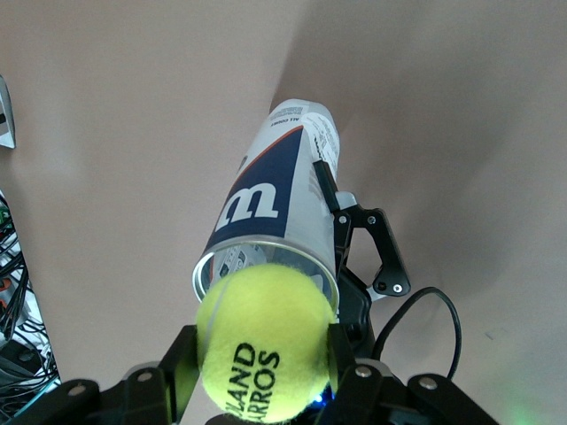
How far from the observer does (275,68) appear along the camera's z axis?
30.8 centimetres

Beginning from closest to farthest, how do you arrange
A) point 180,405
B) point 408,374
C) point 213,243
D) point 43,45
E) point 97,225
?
point 180,405, point 213,243, point 43,45, point 97,225, point 408,374

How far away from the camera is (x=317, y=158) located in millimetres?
250

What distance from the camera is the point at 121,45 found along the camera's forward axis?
1.028ft

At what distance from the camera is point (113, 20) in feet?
0.99

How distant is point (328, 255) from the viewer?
179 millimetres

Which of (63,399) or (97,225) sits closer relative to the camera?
(63,399)

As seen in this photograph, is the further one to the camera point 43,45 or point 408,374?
point 408,374

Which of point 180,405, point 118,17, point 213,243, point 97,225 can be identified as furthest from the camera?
point 97,225

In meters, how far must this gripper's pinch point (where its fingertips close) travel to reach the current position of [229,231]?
0.05

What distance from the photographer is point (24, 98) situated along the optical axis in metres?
0.36

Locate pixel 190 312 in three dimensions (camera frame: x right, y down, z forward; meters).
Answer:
(-0.148, 0.154, 0.532)

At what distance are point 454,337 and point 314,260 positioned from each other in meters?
0.42

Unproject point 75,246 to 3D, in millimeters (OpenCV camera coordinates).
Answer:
(-297, 46, 482)

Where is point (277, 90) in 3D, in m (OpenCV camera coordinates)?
(-0.007, -0.115, 0.319)

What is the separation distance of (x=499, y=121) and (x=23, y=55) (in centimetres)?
45.5

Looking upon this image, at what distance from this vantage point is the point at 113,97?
0.34m

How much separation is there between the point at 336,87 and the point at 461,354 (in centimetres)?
43.4

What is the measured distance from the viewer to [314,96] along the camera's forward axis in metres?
0.32

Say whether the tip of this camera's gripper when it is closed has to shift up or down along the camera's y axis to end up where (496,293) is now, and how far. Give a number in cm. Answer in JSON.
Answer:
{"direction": "down", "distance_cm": 4.0}

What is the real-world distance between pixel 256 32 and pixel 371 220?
0.19m

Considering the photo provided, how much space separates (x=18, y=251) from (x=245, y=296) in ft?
1.75

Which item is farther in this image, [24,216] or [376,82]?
[24,216]

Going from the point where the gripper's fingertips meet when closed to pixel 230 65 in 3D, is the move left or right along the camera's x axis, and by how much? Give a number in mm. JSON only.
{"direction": "left", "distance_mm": 39}

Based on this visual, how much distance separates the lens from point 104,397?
4.27 inches

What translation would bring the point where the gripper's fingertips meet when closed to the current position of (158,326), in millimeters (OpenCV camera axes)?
(-200, 127, 402)

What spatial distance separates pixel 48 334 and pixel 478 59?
0.78m
